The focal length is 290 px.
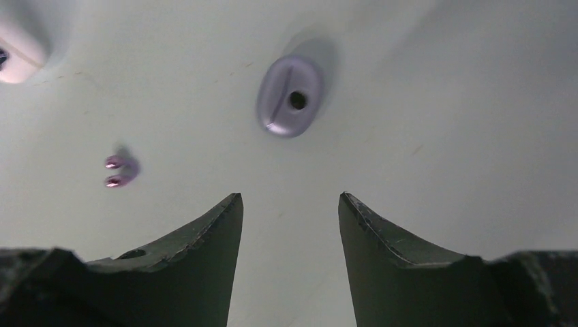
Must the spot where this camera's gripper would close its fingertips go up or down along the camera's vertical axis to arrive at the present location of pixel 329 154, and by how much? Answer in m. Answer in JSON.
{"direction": "up", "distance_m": 0.026}

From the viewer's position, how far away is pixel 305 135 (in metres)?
0.248

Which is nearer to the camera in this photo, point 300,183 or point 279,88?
point 279,88

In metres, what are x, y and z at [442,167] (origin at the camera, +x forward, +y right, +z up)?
(0.241, 0.125, -0.003)

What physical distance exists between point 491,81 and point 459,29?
0.155 ft

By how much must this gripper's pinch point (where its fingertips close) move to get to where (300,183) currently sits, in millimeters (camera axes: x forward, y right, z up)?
(106, 9, 1)

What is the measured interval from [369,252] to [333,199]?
165 mm

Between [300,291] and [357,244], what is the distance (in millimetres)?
189

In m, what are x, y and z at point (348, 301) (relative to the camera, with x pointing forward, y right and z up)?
(0.268, 0.052, -0.125)

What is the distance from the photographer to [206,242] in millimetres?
86

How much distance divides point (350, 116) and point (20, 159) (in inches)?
12.45

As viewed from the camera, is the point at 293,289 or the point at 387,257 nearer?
the point at 387,257

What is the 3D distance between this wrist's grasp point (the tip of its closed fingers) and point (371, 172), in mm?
120

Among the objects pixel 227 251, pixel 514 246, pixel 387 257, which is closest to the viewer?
pixel 387 257

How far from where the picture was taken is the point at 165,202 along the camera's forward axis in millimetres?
272

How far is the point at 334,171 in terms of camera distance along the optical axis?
251 mm

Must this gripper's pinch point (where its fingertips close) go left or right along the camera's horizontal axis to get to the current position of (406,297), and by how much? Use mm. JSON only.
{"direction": "right", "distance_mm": 25}

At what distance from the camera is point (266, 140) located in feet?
0.829

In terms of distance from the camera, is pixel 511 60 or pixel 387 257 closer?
pixel 387 257

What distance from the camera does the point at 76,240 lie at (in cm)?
28.9

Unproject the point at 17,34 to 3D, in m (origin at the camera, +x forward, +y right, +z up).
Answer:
(0.256, -0.241, 0.115)

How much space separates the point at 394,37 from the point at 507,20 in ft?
0.272

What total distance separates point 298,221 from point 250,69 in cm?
13.8

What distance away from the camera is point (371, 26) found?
229 mm

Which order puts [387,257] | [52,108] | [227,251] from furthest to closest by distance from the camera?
[52,108], [227,251], [387,257]

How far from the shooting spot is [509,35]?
220 mm

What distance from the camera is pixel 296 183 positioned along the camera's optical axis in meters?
0.256
